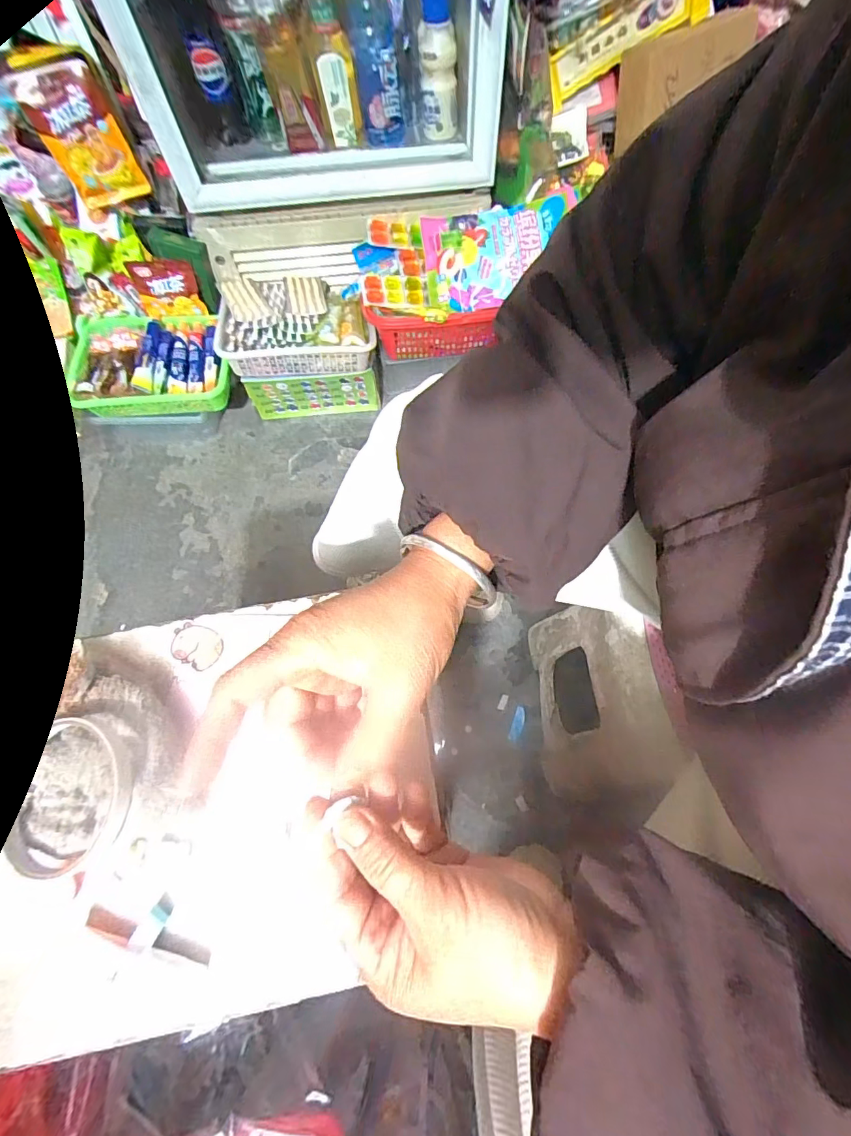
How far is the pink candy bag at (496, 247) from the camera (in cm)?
79.4
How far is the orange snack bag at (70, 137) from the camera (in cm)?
73.5
